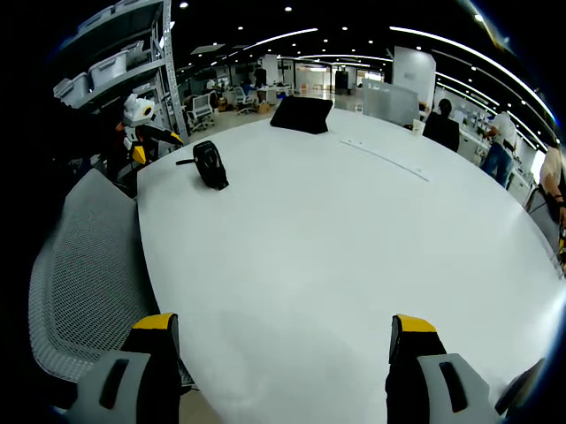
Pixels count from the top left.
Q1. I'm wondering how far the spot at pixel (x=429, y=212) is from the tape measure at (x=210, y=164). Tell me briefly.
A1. roughly 42.6 cm

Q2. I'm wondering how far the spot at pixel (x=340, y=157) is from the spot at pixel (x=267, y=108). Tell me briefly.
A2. roughly 429.4 cm

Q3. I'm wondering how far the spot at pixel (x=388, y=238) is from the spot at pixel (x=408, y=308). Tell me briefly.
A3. roughly 10.3 cm

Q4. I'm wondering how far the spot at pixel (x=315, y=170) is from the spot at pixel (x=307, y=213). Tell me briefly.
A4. roughly 12.8 cm

